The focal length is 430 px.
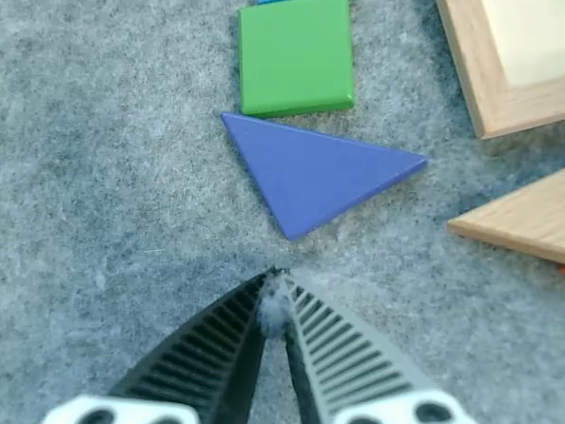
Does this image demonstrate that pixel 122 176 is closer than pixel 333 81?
No

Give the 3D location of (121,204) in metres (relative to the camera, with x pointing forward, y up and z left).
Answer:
(0.148, 0.002, 0.055)

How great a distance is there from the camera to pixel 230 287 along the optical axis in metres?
0.137

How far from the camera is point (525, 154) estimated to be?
0.405 feet

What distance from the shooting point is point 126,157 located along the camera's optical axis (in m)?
0.149

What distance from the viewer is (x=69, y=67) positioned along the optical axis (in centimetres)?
15.7

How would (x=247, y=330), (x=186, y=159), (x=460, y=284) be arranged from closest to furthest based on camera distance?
(x=247, y=330), (x=460, y=284), (x=186, y=159)

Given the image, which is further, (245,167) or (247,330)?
(245,167)

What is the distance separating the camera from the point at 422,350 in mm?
124

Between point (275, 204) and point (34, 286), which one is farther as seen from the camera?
point (34, 286)

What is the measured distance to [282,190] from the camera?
12.8 cm

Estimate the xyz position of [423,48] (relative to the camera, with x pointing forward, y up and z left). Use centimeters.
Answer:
(13.2, 5.0, -4.3)

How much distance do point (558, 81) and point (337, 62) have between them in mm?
61

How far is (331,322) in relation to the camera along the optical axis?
0.100 metres

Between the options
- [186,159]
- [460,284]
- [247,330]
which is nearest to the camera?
[247,330]

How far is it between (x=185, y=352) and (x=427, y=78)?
0.103m

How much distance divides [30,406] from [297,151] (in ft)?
0.412

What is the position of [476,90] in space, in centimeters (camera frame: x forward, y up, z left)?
(11.9, 3.4, -5.4)

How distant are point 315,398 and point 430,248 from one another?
0.210 feet

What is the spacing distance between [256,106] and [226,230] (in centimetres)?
4.0

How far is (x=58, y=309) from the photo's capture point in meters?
0.149

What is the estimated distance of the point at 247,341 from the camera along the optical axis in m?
0.102
